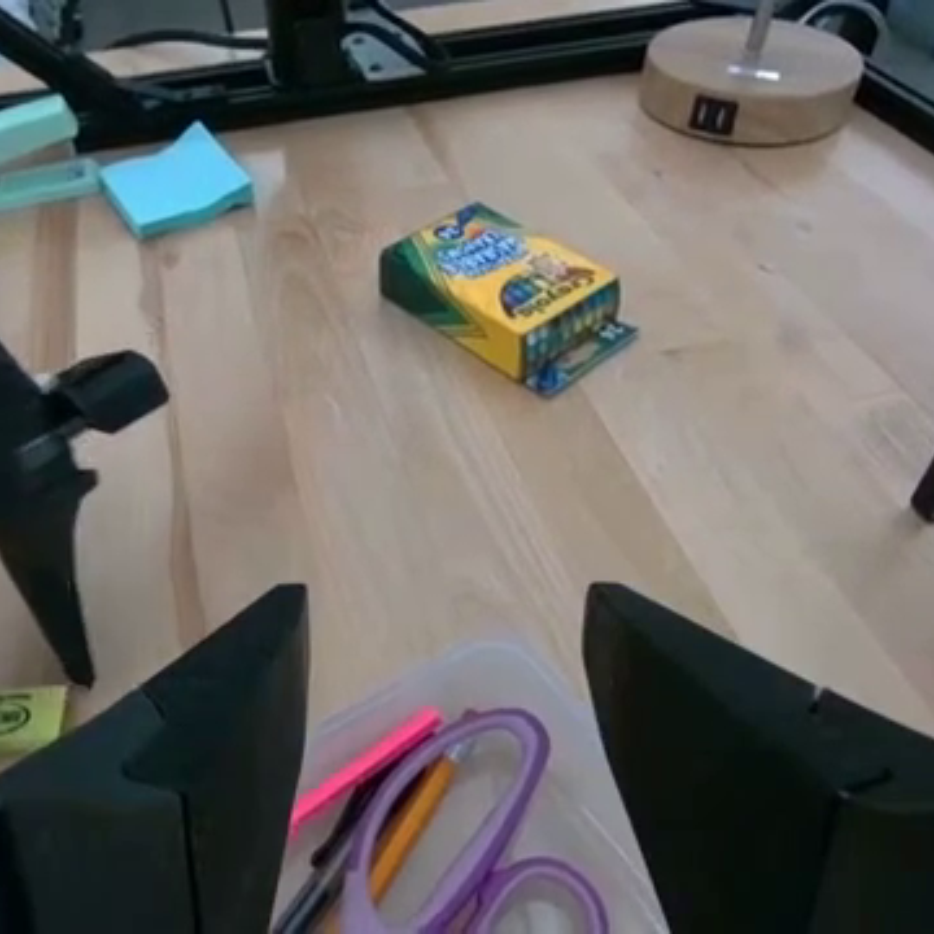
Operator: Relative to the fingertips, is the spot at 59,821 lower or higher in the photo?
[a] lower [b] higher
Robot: a
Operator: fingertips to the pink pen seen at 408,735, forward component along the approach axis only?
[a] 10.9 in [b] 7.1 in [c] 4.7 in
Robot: c
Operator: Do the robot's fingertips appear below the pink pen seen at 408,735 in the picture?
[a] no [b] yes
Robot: a
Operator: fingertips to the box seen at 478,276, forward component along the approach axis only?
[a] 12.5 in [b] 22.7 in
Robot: a
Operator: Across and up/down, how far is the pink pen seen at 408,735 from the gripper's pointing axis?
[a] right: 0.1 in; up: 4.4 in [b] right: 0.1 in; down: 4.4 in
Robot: b
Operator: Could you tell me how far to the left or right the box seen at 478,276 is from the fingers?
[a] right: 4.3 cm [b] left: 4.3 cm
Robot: a
